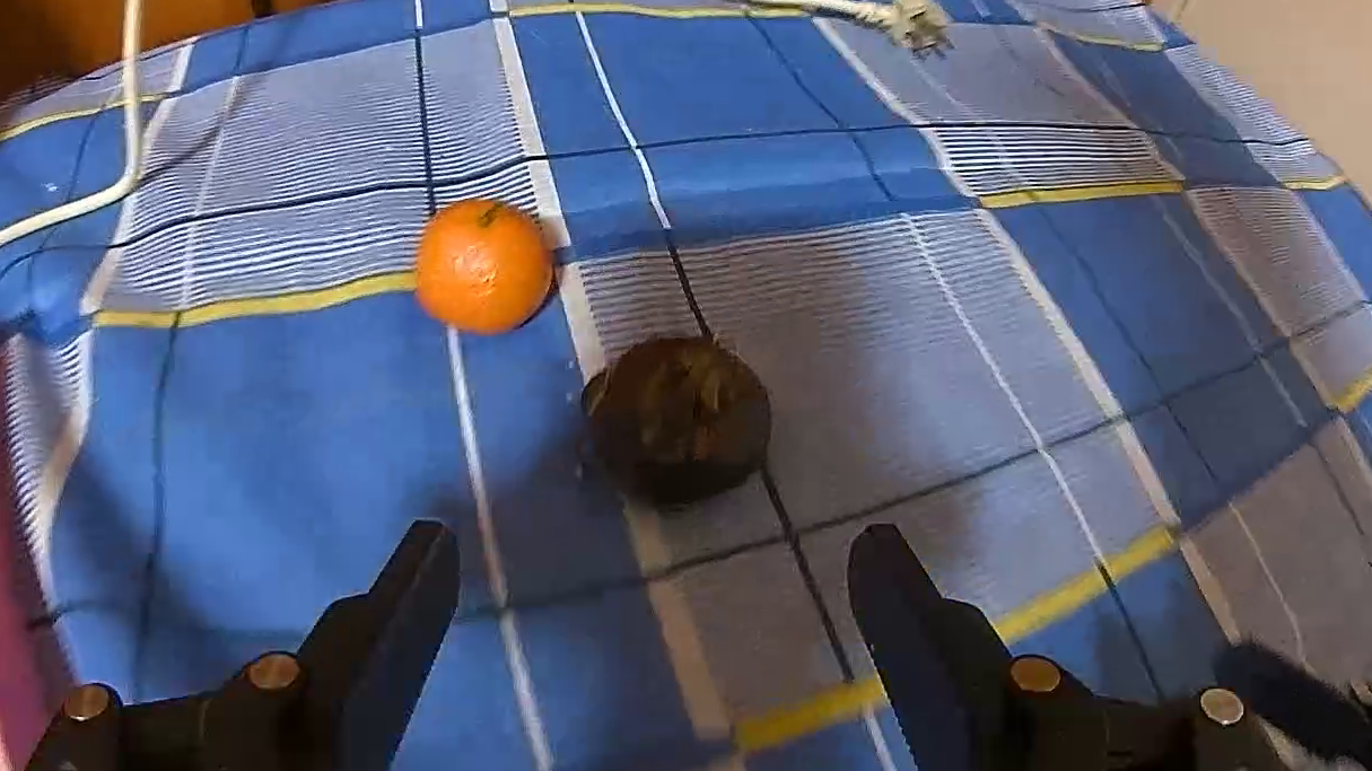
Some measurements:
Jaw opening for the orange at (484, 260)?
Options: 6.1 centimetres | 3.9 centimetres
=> 3.9 centimetres
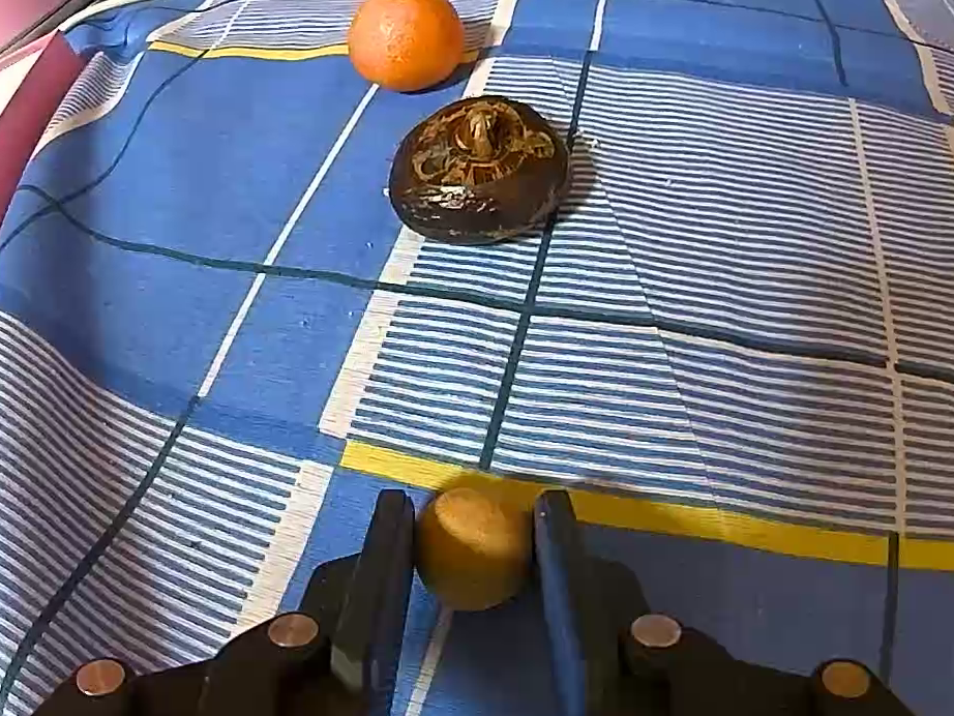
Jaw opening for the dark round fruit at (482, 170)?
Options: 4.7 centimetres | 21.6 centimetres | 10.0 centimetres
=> 4.7 centimetres
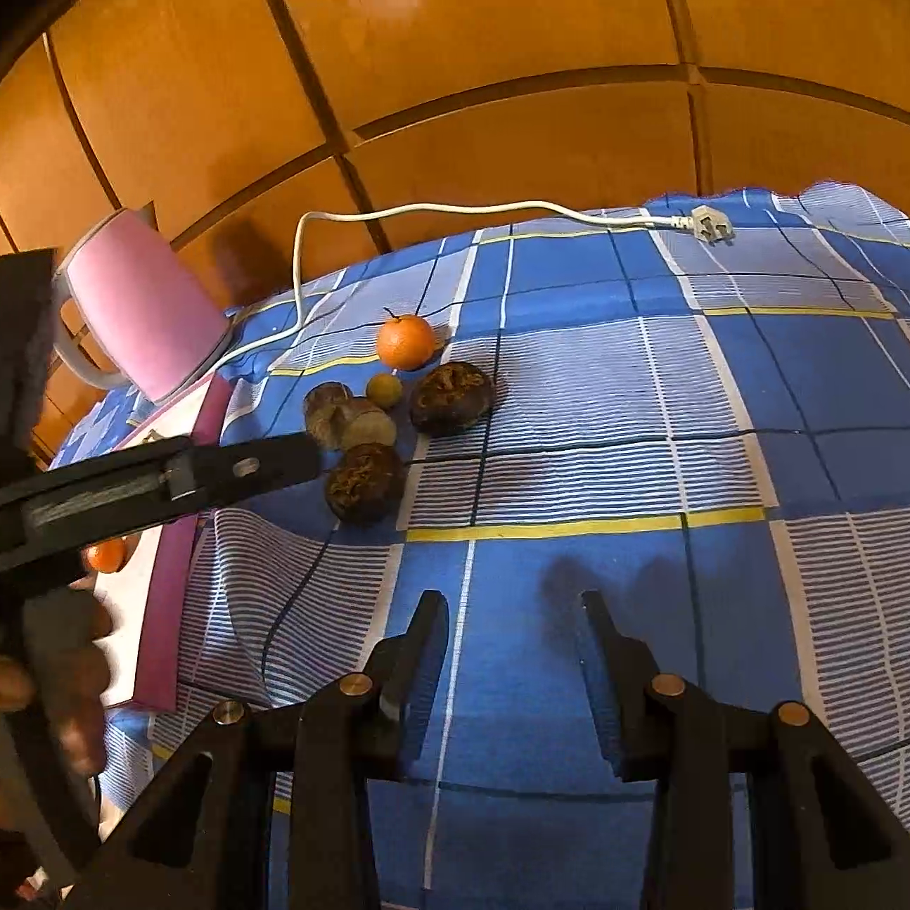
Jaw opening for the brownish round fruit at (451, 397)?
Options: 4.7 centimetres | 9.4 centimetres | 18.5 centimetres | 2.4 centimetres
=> 4.7 centimetres
